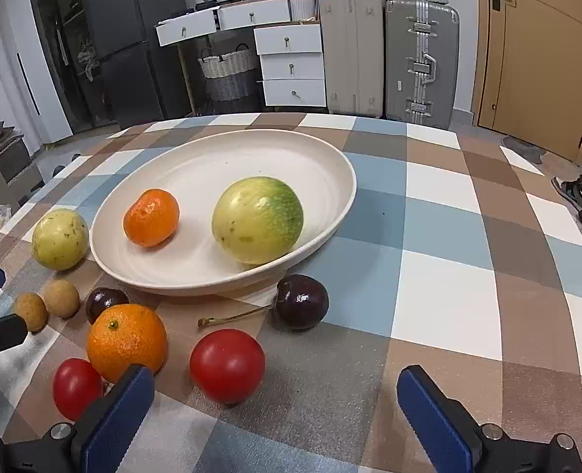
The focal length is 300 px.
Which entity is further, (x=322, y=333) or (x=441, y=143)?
(x=441, y=143)

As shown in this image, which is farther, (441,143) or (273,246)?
(441,143)

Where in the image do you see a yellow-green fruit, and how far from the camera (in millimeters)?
[258, 219], 148 millimeters

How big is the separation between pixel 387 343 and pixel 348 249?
2.70 inches

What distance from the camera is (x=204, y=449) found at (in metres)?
0.102

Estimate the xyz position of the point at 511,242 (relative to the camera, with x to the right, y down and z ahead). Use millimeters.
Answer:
(167, -3, 184)

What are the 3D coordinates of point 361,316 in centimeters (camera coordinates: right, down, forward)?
(3.7, 4.1, 15.0)

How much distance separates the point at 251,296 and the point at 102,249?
11.1 cm

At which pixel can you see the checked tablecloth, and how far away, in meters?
(447, 221), 0.204 meters

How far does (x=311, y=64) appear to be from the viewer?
54.26 inches

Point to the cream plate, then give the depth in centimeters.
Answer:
[211, 162], 28.4 centimeters

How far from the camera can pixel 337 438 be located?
0.339 ft

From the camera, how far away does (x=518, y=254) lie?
0.175 metres

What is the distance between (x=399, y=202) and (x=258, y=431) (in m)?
0.187

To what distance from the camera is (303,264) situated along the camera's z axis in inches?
7.09

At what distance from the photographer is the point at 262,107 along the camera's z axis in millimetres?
1762

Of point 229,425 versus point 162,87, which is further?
point 162,87

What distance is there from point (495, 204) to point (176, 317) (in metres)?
0.264

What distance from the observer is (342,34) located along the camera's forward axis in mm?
1208

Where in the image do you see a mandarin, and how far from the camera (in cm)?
(152, 217), 18.1 cm

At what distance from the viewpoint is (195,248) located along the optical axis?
19.5 cm

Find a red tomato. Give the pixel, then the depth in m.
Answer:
[227,365], 0.106 m
